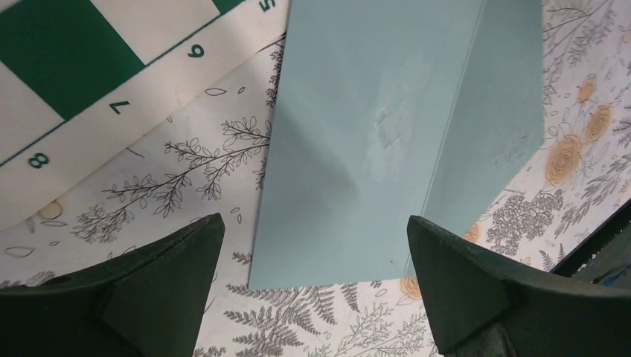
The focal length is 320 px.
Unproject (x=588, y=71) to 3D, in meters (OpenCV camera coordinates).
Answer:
(0.197, -0.081, 0.230)

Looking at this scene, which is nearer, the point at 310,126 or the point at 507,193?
the point at 310,126

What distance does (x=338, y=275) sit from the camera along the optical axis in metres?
0.203

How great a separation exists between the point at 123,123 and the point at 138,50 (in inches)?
1.18

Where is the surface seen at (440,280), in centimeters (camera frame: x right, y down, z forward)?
(4.2, 3.3, 10.9)

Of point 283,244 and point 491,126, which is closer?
point 283,244

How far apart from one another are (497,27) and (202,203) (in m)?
0.194

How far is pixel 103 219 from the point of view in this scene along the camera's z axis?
141mm

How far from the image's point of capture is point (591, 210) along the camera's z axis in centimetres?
29.4

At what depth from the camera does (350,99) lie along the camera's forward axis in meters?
0.166

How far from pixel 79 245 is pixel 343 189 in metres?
0.130

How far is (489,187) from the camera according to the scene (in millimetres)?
229

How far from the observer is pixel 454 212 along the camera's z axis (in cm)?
22.3

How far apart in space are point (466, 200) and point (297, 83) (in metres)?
0.148

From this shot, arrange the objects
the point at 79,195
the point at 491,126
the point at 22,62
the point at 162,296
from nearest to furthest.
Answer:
the point at 162,296 → the point at 22,62 → the point at 79,195 → the point at 491,126

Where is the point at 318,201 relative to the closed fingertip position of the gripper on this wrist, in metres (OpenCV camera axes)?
(0.003, -0.008, 0.030)

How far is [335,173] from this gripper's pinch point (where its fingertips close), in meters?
0.038

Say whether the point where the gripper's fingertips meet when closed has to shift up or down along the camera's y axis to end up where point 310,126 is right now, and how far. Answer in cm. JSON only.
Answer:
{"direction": "up", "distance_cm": 4.7}

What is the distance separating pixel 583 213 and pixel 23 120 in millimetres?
398

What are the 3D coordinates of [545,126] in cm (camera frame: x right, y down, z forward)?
(16.8, -4.0, 23.2)

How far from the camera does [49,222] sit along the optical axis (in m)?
0.133

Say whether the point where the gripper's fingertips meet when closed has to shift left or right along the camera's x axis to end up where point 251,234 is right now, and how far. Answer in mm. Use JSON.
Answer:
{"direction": "left", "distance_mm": 33}

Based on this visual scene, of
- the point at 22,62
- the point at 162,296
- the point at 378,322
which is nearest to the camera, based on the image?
the point at 162,296

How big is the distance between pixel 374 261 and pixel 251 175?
10.3 centimetres

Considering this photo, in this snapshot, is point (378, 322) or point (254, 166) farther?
point (378, 322)

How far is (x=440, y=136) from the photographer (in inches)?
7.76

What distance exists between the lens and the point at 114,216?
142 millimetres
